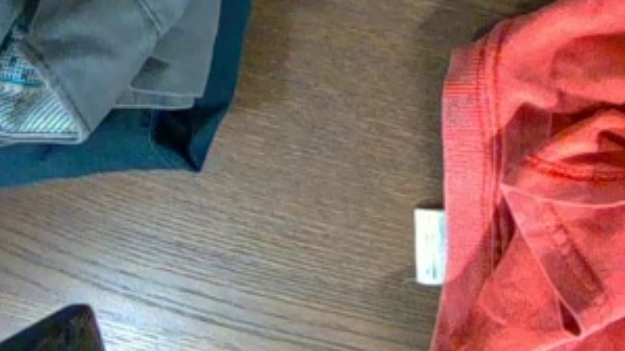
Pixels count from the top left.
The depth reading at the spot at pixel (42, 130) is 24.5 centimeters.
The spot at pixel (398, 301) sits 30.6 centimeters from the camera.
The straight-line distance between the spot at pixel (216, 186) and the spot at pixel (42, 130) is 9.0 centimeters.
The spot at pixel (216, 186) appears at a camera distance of 31.9 centimeters.
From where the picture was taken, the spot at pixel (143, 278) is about 34.1 centimeters away.
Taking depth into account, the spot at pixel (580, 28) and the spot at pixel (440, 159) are 8.3 centimeters apart.
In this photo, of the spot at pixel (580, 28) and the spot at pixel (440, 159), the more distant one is the spot at pixel (440, 159).
